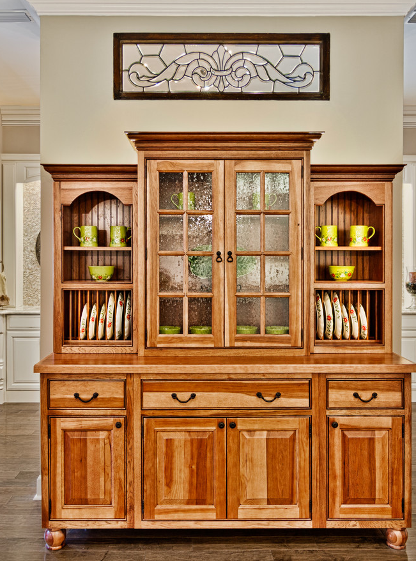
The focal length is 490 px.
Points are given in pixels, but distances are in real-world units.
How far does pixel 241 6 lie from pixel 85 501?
288cm

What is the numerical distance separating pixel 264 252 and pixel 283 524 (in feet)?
4.47

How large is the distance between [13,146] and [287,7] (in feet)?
11.2

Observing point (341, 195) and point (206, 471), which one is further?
point (341, 195)

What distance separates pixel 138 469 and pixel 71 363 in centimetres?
62

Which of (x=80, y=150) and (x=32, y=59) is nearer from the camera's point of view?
(x=80, y=150)

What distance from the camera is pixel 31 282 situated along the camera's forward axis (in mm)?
5382

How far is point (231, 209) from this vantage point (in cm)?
257

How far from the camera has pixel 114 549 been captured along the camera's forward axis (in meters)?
2.48

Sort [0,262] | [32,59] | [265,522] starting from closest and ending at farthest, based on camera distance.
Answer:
[265,522], [32,59], [0,262]

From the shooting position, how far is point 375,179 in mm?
2700

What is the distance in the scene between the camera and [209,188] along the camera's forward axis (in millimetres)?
2587

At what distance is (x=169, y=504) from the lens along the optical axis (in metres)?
2.44

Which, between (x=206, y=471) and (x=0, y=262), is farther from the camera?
(x=0, y=262)

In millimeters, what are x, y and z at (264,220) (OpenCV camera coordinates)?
(302, -320, 2588)

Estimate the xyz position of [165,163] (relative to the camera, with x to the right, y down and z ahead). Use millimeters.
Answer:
(-224, -615, 2564)

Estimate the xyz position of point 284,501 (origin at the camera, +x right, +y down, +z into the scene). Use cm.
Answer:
(38, 109, 243)

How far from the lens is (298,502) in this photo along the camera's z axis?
7.97ft

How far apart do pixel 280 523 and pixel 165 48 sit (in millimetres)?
2759

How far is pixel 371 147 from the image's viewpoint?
297cm

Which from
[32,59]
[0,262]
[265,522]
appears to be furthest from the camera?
[0,262]

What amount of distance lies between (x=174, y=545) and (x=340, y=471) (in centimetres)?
92

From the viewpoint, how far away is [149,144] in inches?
99.9
